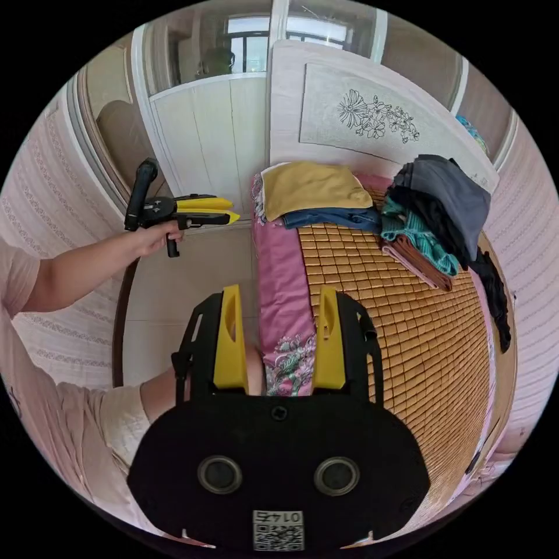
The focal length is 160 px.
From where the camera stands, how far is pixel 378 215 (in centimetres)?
43.0
